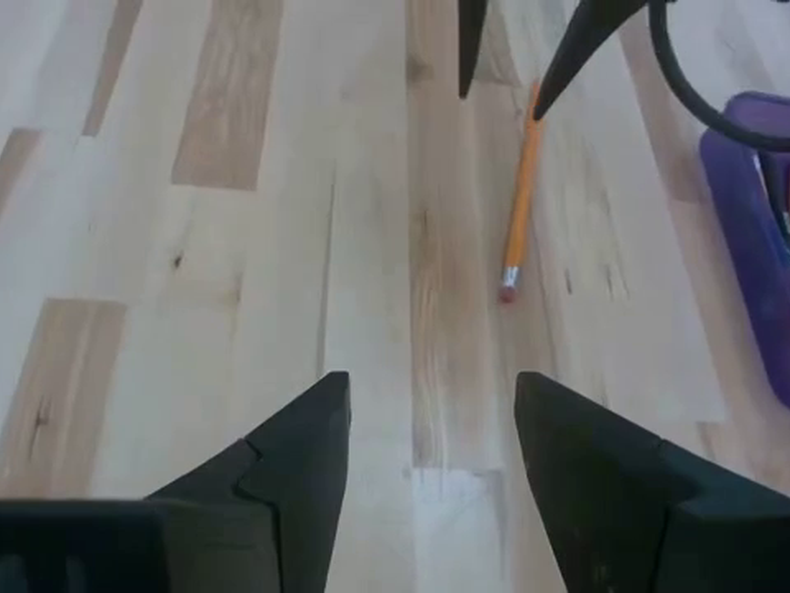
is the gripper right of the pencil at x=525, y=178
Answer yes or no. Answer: no
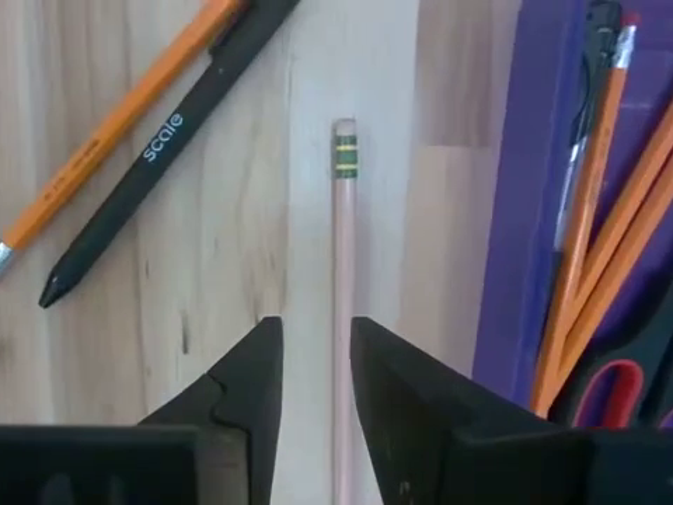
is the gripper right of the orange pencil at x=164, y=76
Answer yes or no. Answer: yes
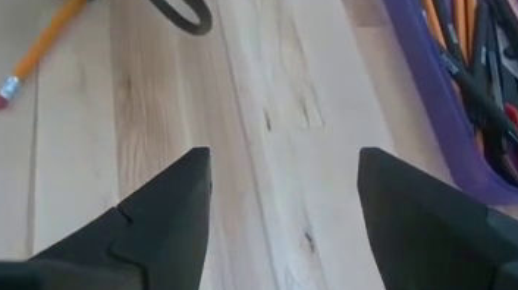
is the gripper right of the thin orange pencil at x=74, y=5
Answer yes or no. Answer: yes
